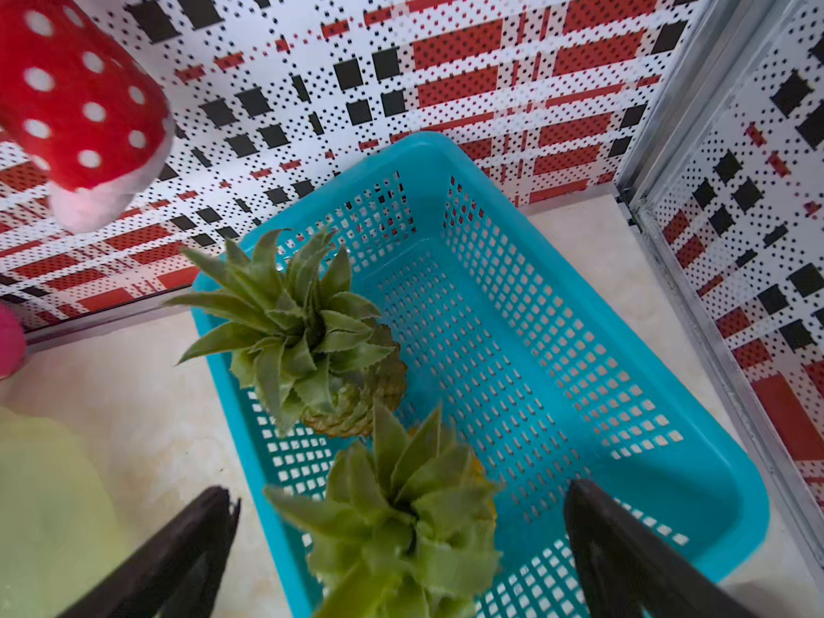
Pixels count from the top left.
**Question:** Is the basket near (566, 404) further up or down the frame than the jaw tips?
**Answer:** up

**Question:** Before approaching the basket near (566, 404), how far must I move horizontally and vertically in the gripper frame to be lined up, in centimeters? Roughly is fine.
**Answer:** right: 15 centimeters / down: 12 centimeters

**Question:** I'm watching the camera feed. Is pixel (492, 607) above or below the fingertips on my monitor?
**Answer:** below

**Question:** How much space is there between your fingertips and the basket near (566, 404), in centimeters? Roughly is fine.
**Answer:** 27 centimeters

